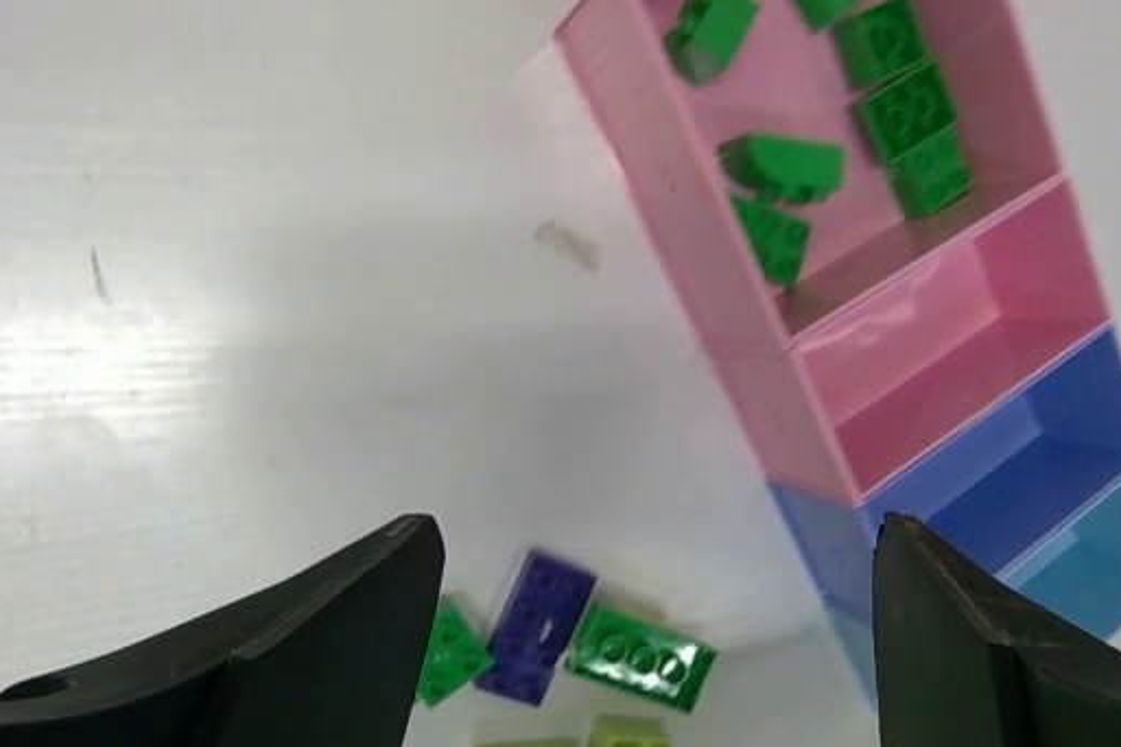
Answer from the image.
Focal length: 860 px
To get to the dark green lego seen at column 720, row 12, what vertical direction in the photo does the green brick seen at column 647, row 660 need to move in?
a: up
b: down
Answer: a
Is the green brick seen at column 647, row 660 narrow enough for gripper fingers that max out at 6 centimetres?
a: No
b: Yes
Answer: b
